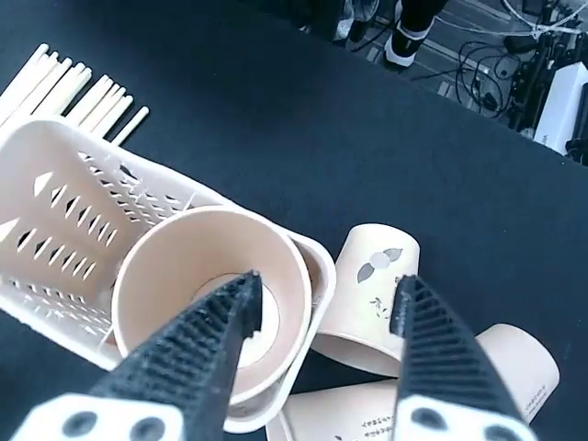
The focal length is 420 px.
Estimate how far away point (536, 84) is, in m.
1.13
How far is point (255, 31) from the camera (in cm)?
38.7
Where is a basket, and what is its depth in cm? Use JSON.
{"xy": [80, 197], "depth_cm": 23.6}
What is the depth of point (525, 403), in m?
0.25
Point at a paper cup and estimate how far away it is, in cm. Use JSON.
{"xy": [378, 254], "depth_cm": 26.3}
